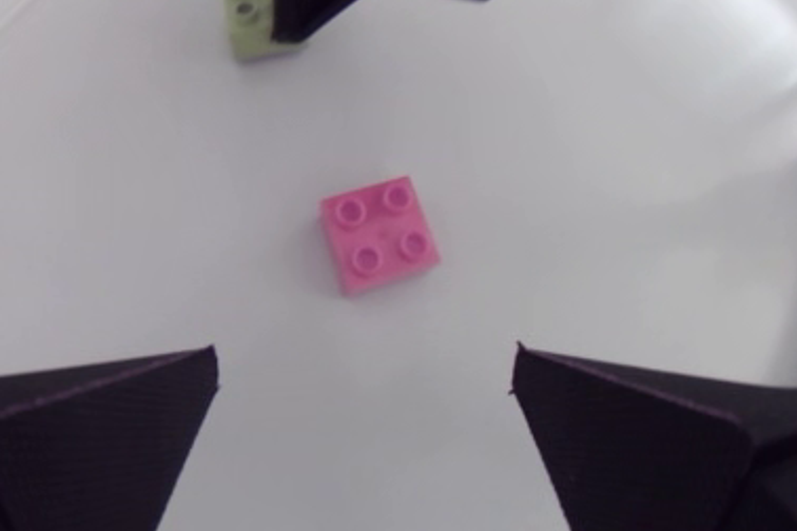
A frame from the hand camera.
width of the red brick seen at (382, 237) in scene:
0.03 metres.
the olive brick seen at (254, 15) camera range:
0.17 metres.
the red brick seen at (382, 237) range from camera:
0.15 metres.
